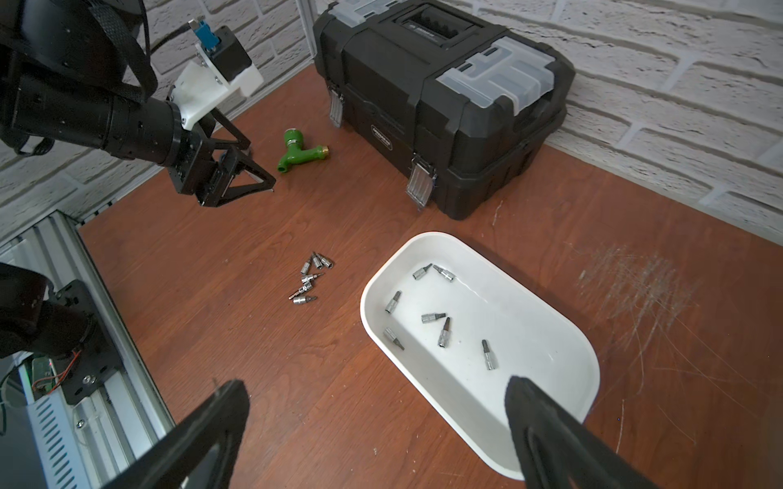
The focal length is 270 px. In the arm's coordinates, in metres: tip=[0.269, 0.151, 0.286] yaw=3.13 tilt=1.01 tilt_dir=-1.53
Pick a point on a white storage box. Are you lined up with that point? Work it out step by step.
White storage box: at (542, 349)
Where the gripper would land if lowered vertically: (400, 412)
Error right in the picture ≈ 0.183 m
Error up in the picture ≈ 0.065 m
Picture right, in the arm's axes = (cos(yaw), sin(yaw)) = (cos(3.13), sin(3.13)) = (-1.000, 0.012)
Picture up, in the arm's axes = (-sin(yaw), cos(yaw)) = (-0.012, -1.000)
Move = error right × picture right + error up × picture up = 0.183 × (-1.000, 0.012) + 0.065 × (-0.012, -1.000) = (-0.184, -0.063) m
Goal = tip + move = (0.269, 0.151) + (-0.184, -0.063) = (0.085, 0.088) m
Length of the move = √((-0.184)² + (-0.063)²) = 0.194 m
Lined up (within 0.02 m)? 0.194 ≥ 0.02, so no
